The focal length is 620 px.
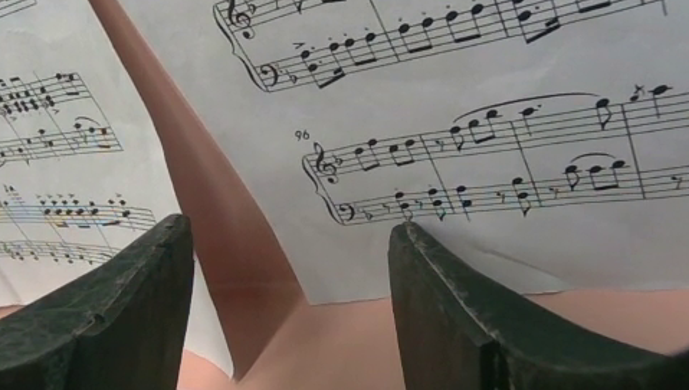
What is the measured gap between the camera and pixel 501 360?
71 millimetres

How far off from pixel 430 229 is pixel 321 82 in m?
0.04

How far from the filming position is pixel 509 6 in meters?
0.10

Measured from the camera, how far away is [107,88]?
14.3 cm

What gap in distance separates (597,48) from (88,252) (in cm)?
16.2

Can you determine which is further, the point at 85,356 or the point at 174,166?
the point at 174,166

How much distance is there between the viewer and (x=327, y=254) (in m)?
0.16

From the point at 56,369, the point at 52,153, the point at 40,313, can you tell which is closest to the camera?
the point at 56,369

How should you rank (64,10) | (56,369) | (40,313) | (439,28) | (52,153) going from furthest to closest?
1. (52,153)
2. (64,10)
3. (439,28)
4. (40,313)
5. (56,369)

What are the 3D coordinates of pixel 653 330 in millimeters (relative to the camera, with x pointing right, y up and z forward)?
(63, -28, 133)

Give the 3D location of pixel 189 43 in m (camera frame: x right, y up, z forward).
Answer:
(-0.033, 0.032, 0.128)

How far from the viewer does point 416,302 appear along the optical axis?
0.12 m

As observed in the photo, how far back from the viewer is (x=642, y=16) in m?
0.10

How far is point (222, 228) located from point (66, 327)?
0.08m

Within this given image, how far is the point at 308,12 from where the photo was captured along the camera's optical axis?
11.5 centimetres

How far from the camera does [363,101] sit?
12.5cm

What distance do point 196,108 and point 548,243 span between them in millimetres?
83

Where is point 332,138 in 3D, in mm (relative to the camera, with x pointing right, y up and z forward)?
(-3, 12, 133)

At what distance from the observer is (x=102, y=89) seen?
14.4 cm

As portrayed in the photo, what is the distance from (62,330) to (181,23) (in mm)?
70

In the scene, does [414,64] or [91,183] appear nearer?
[414,64]

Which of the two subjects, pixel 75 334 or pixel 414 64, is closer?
pixel 75 334

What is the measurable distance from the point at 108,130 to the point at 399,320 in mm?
85
